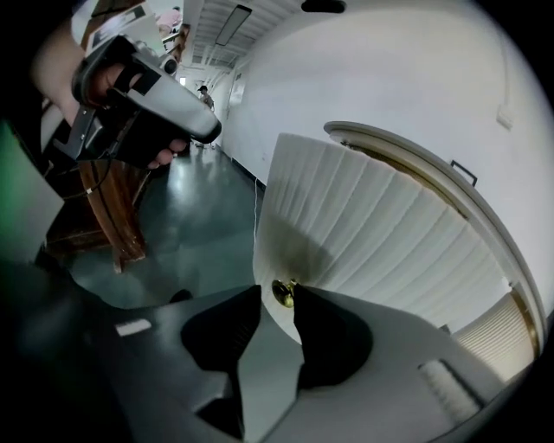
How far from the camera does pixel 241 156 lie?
198.4cm

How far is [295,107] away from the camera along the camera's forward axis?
0.957 metres

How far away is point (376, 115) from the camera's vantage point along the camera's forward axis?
1.673 ft

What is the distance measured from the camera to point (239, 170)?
2044 millimetres

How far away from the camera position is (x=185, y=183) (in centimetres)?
136.2

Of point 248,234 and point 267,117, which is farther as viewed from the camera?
point 267,117

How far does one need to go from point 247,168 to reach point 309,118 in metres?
1.212

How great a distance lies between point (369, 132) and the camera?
0.537 ft

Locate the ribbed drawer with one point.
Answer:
(371, 233)

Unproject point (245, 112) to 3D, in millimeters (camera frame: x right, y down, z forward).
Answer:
(-480, -1688, 1686)

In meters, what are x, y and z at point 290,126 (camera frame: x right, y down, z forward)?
(0.133, -0.870, 1.059)

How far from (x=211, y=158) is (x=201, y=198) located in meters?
1.535

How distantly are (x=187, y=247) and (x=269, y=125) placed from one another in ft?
4.773

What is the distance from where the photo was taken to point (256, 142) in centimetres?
155.8

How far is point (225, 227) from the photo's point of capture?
3.189 ft

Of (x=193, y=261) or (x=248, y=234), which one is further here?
(x=248, y=234)

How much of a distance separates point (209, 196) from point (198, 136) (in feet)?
4.384

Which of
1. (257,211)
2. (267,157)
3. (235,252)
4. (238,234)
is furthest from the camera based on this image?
(267,157)
